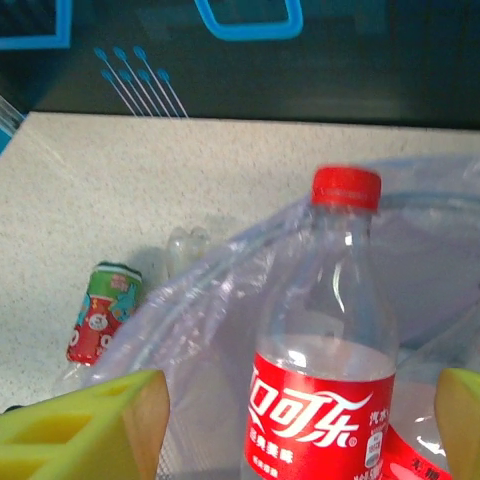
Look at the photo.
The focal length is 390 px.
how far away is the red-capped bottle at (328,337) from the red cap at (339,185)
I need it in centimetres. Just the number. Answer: 6.2
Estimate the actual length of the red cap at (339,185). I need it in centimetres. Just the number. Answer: 2.8
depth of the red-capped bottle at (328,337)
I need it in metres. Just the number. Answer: 0.155
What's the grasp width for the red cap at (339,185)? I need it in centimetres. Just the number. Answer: 1.6
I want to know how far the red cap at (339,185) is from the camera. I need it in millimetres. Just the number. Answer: 162
